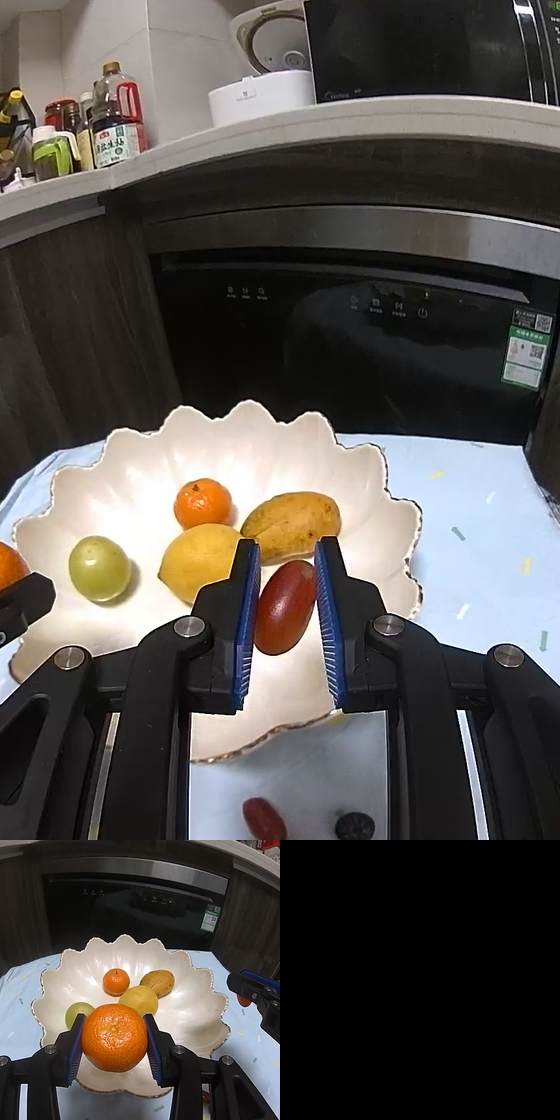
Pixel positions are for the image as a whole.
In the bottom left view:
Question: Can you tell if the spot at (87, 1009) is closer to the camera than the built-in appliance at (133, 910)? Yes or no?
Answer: Yes.

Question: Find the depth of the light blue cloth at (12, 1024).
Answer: Depth: 21.0 cm.

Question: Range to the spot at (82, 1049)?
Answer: 9.5 cm, roughly.

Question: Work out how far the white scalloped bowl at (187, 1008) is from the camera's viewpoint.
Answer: I'd estimate 28.9 cm.

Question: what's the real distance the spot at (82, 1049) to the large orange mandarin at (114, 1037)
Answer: Approximately 2.6 cm.

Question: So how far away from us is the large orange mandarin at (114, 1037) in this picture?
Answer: 8.7 cm, roughly.

